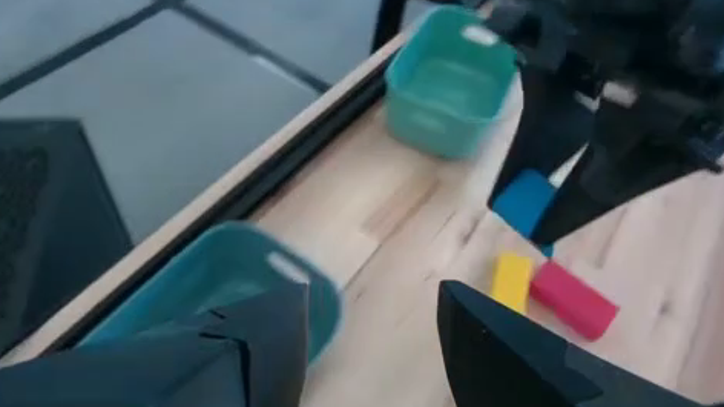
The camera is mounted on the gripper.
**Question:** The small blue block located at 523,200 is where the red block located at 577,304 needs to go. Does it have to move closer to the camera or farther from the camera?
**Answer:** Closer.

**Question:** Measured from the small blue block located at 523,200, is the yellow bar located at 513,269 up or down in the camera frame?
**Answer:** Down.

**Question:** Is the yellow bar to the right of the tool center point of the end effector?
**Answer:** Yes.

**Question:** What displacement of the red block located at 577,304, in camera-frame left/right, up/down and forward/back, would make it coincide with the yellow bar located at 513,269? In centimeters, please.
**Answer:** Left: 4.3 centimeters, up: 2.5 centimeters and forward: 1.2 centimeters.

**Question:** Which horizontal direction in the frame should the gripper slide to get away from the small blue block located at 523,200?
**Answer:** Left.

